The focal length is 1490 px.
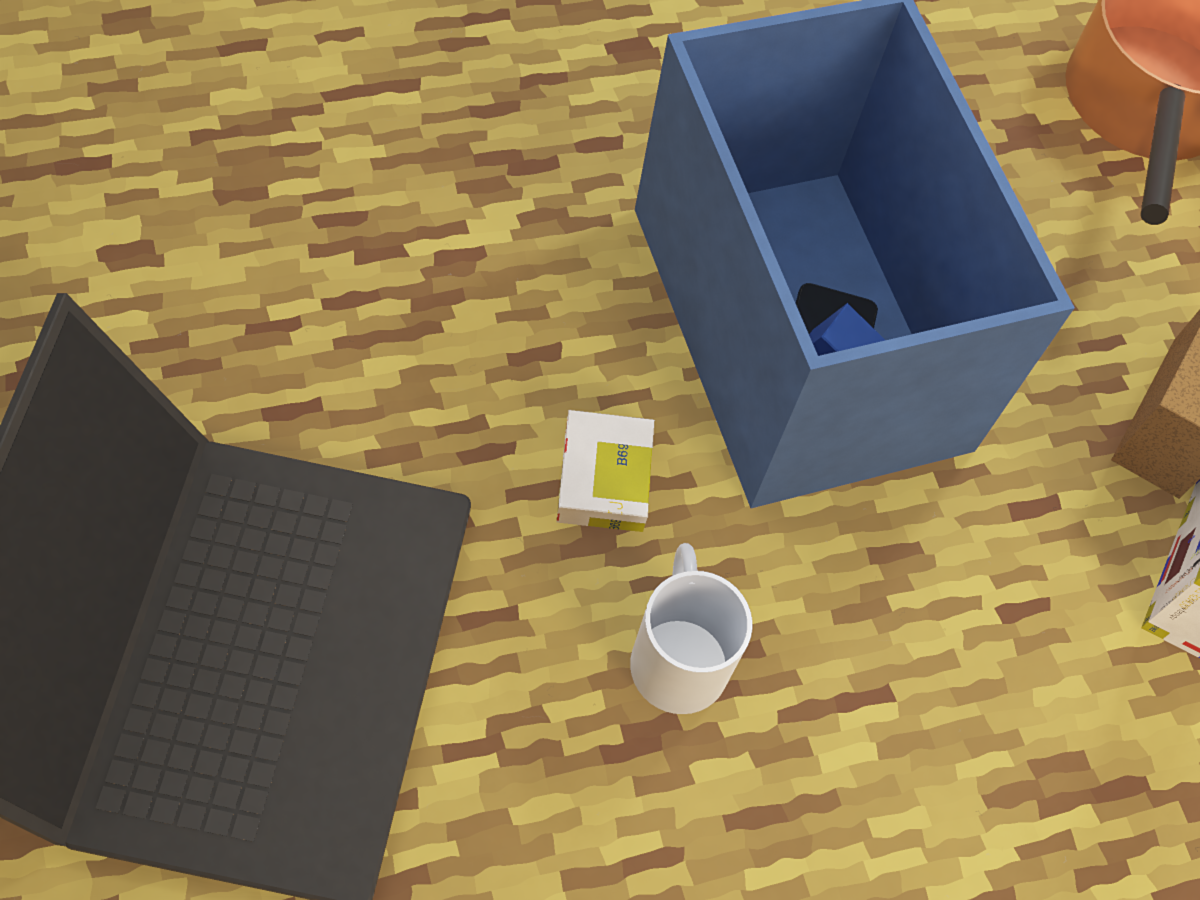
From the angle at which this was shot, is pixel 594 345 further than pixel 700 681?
Yes

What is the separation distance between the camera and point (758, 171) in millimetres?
1304

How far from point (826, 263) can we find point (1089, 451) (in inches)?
10.76

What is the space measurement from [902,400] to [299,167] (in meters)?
0.57

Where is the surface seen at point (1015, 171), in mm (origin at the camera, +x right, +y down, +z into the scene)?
(383, -257, 1374)

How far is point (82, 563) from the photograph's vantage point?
1.02m

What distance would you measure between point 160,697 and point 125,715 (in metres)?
0.03

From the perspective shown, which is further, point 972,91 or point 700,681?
point 972,91

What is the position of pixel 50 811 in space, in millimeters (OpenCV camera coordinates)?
(-367, 241, 996)

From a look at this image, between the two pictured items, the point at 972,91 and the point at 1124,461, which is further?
the point at 972,91

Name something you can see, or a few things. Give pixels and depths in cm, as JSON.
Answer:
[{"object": "laptop", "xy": [205, 633], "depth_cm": 108.7}]

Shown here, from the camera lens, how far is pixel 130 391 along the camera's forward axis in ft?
3.50

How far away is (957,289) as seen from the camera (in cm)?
117.9

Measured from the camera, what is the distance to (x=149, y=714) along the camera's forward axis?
105.6cm

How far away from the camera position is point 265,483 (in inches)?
45.17

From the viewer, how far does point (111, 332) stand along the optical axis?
1209mm

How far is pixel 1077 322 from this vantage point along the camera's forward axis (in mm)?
1303

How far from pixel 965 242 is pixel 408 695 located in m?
0.54
